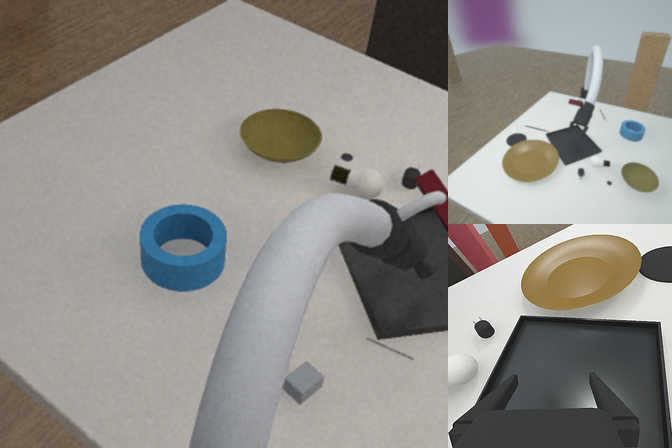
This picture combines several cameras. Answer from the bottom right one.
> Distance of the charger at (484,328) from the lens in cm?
22.7
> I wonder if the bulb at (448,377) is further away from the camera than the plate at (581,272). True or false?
false
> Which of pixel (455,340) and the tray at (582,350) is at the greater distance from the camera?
pixel (455,340)
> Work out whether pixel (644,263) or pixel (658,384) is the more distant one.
pixel (644,263)
